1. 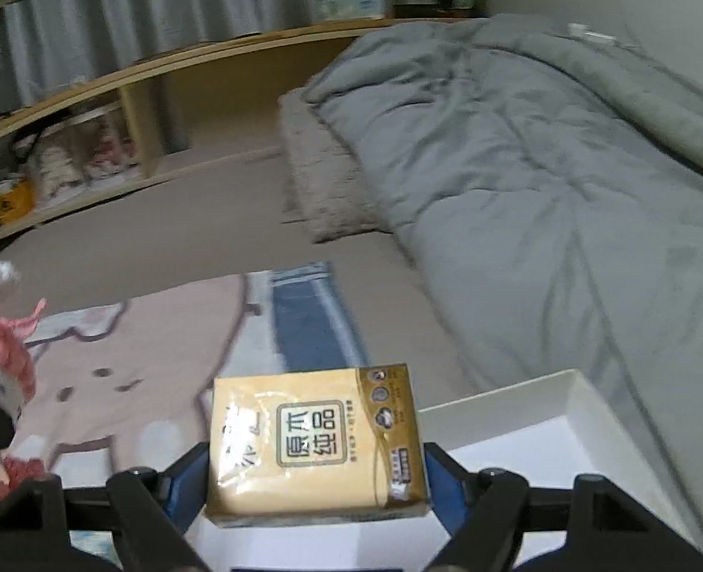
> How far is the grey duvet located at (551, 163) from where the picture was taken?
48.4 cm.
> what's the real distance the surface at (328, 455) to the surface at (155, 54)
131.0 cm.
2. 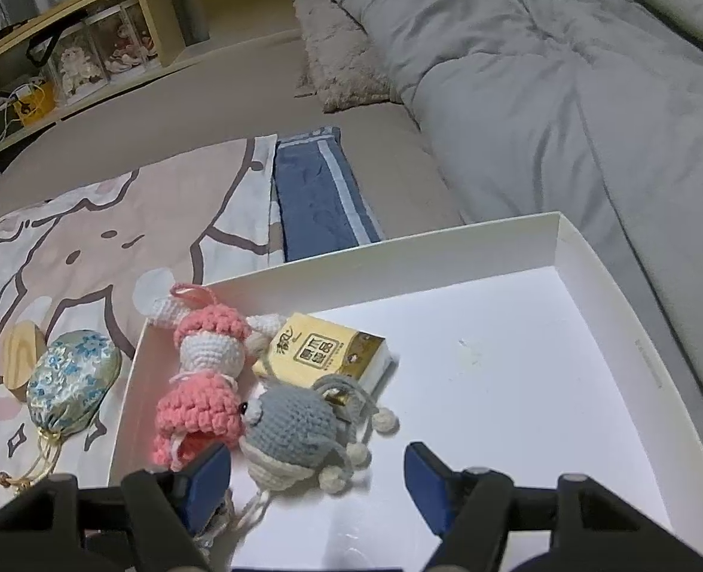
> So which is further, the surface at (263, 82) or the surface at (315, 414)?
The surface at (263, 82).
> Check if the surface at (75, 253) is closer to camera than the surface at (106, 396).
No.
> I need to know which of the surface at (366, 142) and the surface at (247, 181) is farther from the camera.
The surface at (366, 142).
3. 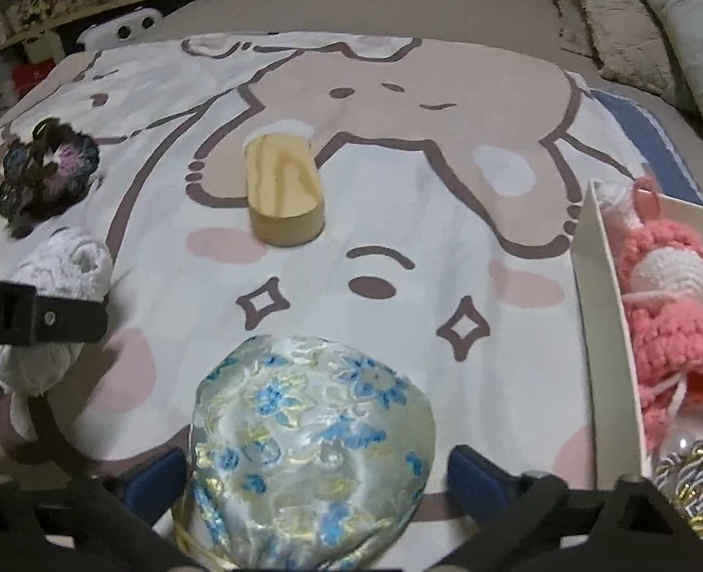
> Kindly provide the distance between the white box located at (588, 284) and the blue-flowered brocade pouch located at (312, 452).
16.5 cm.
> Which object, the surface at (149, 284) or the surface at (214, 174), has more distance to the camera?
The surface at (214, 174).
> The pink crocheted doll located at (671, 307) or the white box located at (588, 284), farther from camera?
The white box.
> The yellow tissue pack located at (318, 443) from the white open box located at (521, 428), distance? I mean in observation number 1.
26.1 cm.
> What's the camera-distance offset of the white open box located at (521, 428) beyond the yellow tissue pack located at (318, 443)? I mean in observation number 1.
20.6 cm.
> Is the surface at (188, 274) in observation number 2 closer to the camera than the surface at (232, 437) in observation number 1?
No.
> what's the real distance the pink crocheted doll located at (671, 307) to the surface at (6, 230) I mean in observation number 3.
42.1 cm.
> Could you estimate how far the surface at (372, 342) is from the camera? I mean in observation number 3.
20.2 cm.
